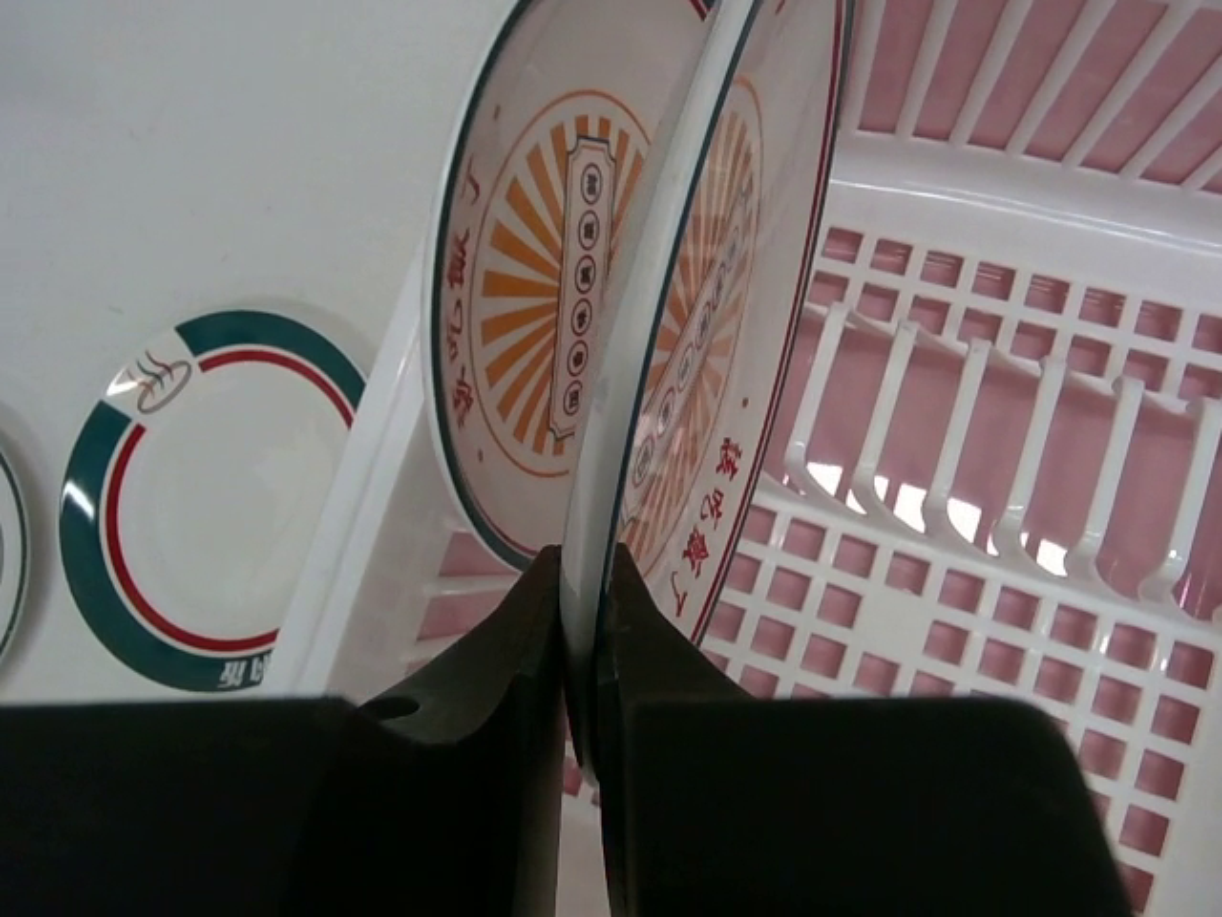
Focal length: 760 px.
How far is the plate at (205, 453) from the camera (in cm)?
34.9
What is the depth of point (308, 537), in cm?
34.3
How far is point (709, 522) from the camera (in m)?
0.218
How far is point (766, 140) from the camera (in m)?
0.163
